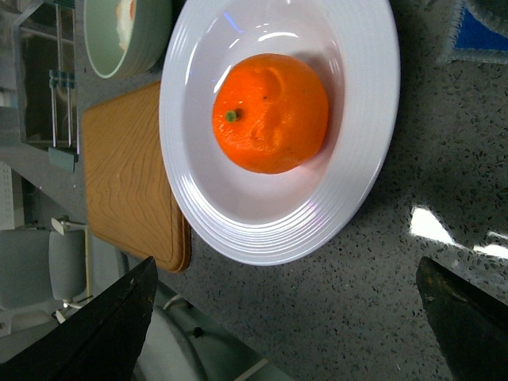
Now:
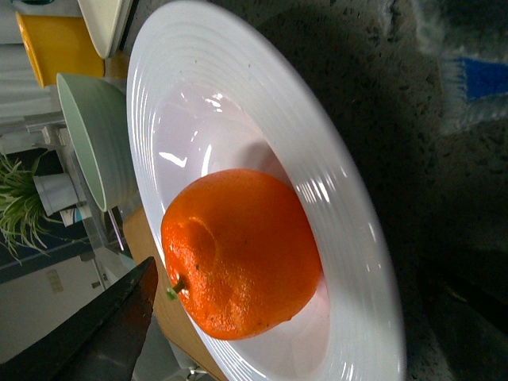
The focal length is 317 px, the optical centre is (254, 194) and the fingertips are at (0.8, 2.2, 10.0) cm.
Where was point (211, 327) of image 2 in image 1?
[246, 147]
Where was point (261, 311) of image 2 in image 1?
[294, 140]
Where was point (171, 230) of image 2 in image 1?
[245, 74]
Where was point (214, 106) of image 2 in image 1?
[288, 12]
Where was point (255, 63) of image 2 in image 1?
out of view
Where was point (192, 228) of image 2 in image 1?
[268, 74]
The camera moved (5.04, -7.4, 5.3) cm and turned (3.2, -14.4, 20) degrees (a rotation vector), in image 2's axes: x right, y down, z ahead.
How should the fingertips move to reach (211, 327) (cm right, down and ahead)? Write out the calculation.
Match in image 1: (246, 147)
Lens distortion: small
Without the rotation = (246, 147) rotated by (-3.2, 14.4, -20) degrees = (312, 156)
Disparity in y = 156 - 327 = -171 px
Pixels from centre = 156 - 194 = -38 px
Depth = (focal length * move down - pixels from centre * move ahead) / disparity = (317 * (-7.4) - (-38) * 5.3) / (-171) = (-2345.8 - (-201.4)) / (-171) = -2144.4 / (-171) = 12.5 cm
Right of the camera = (x - centre x) * depth / focal length = (211 - 254) * 12.5 / 317 = -1.7 cm
Down from the camera = (y - centre y) * depth / focal length = (327 - 194) * 12.5 / 317 = 5.2 cm
From the fingertips = (right, down, depth) - fingertips = (-1.7, 5.2, 12.5) - (0.8, 2.2, 10.0) = (-2.5, 3.0, 2.5) cm
Would closing now pinch that exact spot? no
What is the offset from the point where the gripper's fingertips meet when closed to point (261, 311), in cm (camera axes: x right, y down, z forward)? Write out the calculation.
Match in image 1: (294, 140)
Lens distortion: small
Without the rotation = (294, 140) rotated by (-3.2, 14.4, -20) degrees = (357, 130)
Disparity in y = 130 - 311 = -181 px
Pixels from centre = 130 - 194 = -64 px
Depth = (focal length * move down - pixels from centre * move ahead) / disparity = (317 * (-7.4) - (-64) * 5.3) / (-181) = (-2345.8 - (-339.2)) / (-181) = -2006.6 / (-181) = 11.1 cm
Right of the camera = (x - centre x) * depth / focal length = (261 - 254) * 11.1 / 317 = 0.2 cm
Down from the camera = (y - centre y) * depth / focal length = (311 - 194) * 11.1 / 317 = 4.1 cm
From the fingertips = (right, down, depth) - fingertips = (0.2, 4.1, 11.1) - (0.8, 2.2, 10.0) = (-0.6, 1.9, 1.1) cm
Would closing now pinch that exact spot? no
